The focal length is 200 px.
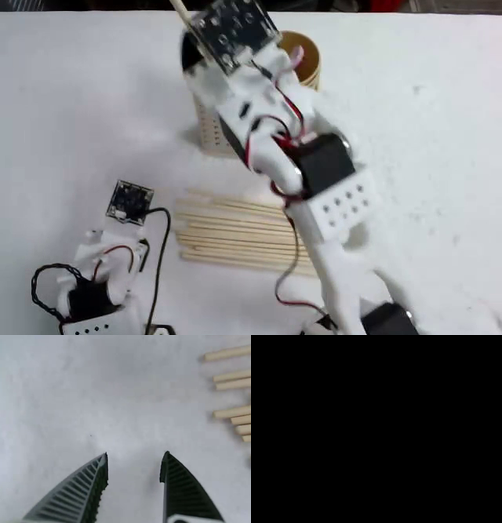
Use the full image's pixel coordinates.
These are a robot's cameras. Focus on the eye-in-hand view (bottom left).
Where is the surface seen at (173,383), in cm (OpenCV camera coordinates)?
(3.1, -3.0, 13.1)

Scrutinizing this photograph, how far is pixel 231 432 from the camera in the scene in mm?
123

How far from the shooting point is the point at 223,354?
12.4 cm

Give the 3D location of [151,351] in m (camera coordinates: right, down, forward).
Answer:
(0.017, -0.052, 0.135)

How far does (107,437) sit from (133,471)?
0.029 m

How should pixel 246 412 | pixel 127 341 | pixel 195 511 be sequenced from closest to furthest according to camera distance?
pixel 195 511
pixel 246 412
pixel 127 341

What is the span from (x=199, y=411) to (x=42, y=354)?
12.4 cm

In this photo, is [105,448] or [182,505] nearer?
[182,505]

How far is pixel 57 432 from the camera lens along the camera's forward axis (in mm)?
149

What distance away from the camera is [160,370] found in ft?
0.438

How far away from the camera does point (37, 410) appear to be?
6.05 inches

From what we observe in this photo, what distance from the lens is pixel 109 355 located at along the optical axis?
142mm

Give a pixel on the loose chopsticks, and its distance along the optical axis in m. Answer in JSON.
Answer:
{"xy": [240, 413], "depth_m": 0.116}

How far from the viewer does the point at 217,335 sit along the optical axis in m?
0.126

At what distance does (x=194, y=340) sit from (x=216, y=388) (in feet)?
0.110

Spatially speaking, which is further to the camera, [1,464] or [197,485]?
[1,464]

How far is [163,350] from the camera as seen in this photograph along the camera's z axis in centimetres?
13.3

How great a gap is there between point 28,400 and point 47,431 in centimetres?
3.1
